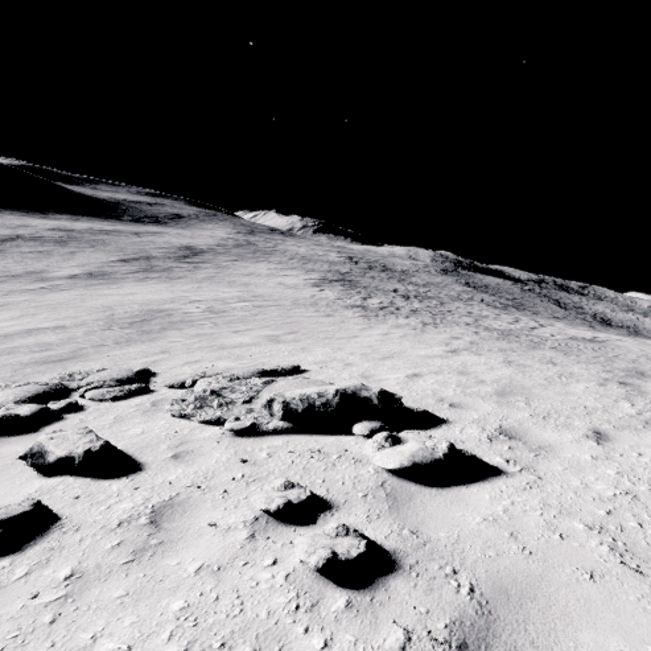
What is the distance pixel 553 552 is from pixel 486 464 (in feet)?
5.03

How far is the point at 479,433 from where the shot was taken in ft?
18.1

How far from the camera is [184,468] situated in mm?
5024

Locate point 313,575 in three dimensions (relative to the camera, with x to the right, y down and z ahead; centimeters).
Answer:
(-8, 179, 305)

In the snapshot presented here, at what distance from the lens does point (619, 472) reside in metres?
4.26

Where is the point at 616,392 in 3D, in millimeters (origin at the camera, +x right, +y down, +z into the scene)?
(5302, 1226, 7466)

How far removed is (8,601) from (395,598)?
268 centimetres

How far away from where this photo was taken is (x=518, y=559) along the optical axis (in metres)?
3.06

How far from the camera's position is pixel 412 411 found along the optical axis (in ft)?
21.8

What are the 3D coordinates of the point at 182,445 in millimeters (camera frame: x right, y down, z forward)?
(-1878, 1593, 5723)

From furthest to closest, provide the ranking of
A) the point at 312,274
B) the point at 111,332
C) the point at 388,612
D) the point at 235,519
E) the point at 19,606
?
1. the point at 312,274
2. the point at 111,332
3. the point at 235,519
4. the point at 19,606
5. the point at 388,612

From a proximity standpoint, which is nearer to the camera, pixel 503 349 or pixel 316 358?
pixel 316 358

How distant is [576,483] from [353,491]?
2.20 metres

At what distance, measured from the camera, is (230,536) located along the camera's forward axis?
11.8 feet

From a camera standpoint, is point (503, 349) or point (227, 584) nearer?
point (227, 584)

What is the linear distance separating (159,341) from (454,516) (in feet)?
43.6

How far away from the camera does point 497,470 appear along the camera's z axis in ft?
14.6

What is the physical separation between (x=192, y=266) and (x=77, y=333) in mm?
28231

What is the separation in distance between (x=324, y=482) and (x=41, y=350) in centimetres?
1327

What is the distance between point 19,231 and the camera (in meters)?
51.4

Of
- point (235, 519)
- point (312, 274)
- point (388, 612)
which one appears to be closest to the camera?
point (388, 612)

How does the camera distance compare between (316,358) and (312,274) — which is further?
(312,274)

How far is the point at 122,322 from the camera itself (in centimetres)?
1928
